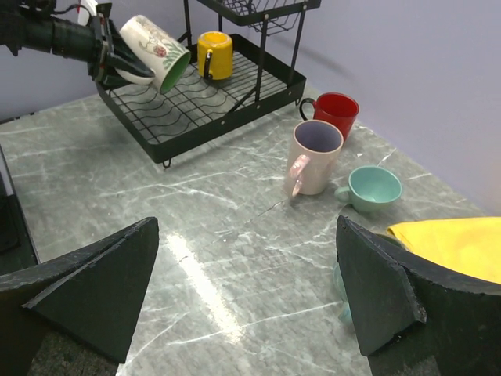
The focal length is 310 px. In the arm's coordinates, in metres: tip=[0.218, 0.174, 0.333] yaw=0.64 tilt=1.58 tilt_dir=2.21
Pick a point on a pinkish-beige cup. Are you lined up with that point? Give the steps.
Pinkish-beige cup: at (317, 140)
Spot straight below the gripper: (240, 364)
Gap right in the picture ~ 0.126 m
Gap up in the picture ~ 0.345 m
Picture right, in the arm's axes = (cos(yaw), sin(yaw)) = (cos(0.64), sin(0.64)) = (0.802, 0.597)
Picture up, in the arm's axes = (-sin(yaw), cos(yaw)) = (-0.597, 0.802)
Move = gap right * picture right + gap up * picture up = 0.126 * (0.802, 0.597) + 0.345 * (-0.597, 0.802) = (-0.105, 0.352) m
Goal = tip + move = (0.218, 0.174) + (-0.105, 0.352) = (0.113, 0.526) m
Distance to move = sqrt((-0.105)**2 + 0.352**2) = 0.367 m
Lined up (within 0.02 m)? 0.367 >= 0.02, so no
